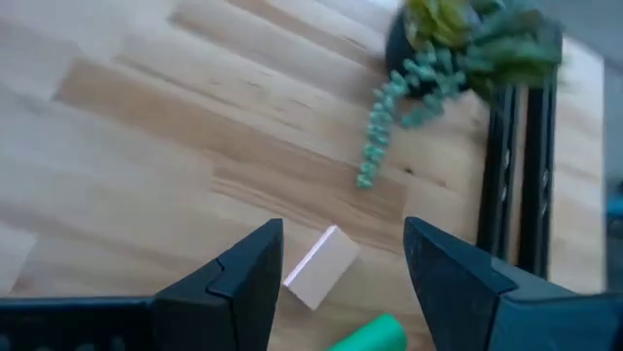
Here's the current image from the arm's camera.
- Please state where the green cylinder is relative to the camera as three numbers (x, y, z) in cm, using axes x right, y up, z backward.
= (4.9, -12.3, -24.0)
